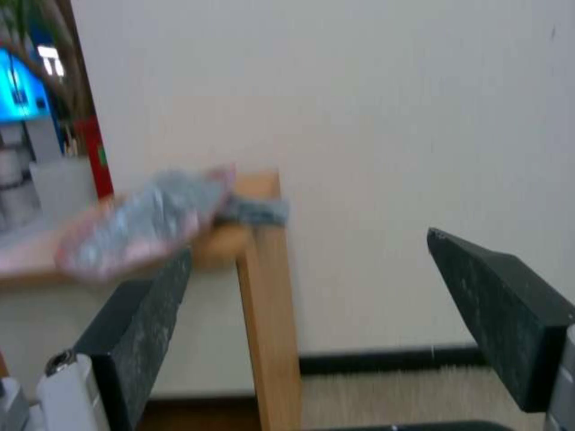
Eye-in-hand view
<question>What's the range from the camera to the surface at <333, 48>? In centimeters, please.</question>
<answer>62.3 cm</answer>
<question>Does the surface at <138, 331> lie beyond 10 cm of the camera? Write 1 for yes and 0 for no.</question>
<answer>0</answer>
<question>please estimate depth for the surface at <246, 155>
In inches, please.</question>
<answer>27.2 in</answer>
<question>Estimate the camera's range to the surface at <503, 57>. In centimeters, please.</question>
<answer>60.4 cm</answer>
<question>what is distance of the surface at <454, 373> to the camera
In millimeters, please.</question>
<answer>768 mm</answer>
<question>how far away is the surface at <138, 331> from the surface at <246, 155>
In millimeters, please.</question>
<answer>624 mm</answer>
